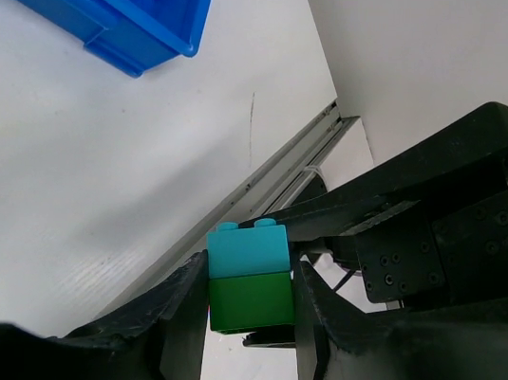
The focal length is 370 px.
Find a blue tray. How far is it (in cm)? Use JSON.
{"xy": [137, 31], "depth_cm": 28.2}
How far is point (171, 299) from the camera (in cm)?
9.6
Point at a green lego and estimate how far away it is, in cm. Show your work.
Position in the image: (246, 303)
Endpoints: (248, 275), (253, 330)
Apparent span = √((253 − 248)² + (330 − 275)²) = 55 px
Physical span ≈ 2.0 cm
Depth = focal length × physical span / apparent span = 370 × 2.0 / 55 = 13.5 cm
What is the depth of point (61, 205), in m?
0.301
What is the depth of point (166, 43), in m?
0.284
